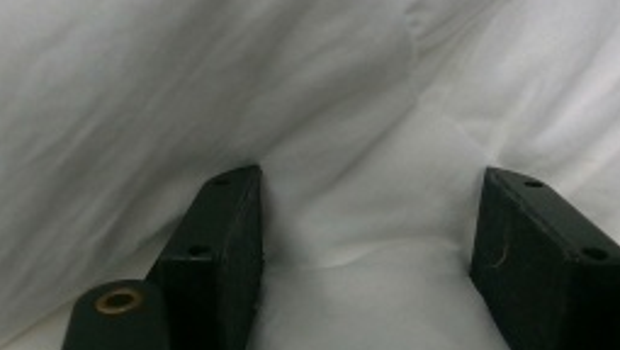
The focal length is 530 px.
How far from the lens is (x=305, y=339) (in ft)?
0.38

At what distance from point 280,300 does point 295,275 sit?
0.54 inches

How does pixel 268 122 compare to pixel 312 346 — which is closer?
pixel 312 346

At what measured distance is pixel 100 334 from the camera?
70mm

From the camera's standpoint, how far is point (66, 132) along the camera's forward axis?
132 millimetres

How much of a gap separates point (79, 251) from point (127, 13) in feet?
0.21

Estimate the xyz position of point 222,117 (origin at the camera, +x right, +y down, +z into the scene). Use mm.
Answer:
(-25, -17, 154)

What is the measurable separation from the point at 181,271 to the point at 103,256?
0.246ft

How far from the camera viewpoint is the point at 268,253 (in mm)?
151

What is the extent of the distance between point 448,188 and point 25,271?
11.5cm

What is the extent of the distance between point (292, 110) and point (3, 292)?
0.09 metres

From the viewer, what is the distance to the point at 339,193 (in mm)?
157

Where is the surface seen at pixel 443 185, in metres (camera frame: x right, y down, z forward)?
(0.038, 0.003, 0.151)

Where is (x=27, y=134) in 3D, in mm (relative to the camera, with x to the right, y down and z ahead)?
(-67, -10, 127)

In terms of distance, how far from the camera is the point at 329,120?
16.1cm

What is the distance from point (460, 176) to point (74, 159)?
10.4 centimetres

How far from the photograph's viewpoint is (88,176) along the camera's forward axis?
0.14m

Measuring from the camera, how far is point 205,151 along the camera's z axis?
0.515 feet

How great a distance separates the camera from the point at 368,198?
6.12 inches
